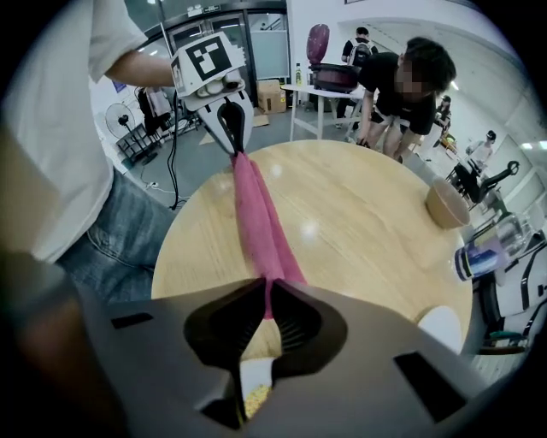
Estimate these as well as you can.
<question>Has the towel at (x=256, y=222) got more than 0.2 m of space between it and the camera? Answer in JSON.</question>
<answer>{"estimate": false}</answer>
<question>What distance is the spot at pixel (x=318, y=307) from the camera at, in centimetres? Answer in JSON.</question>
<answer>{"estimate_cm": 6.0}</answer>
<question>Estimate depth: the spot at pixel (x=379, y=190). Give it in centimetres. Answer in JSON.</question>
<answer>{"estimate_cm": 19.4}</answer>
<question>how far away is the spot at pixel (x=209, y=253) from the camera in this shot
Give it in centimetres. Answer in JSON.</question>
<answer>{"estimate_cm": 16.7}</answer>
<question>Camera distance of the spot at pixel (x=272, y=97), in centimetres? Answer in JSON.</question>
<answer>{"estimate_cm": 207.2}</answer>
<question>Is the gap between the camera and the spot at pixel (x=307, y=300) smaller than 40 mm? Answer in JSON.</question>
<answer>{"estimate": false}</answer>
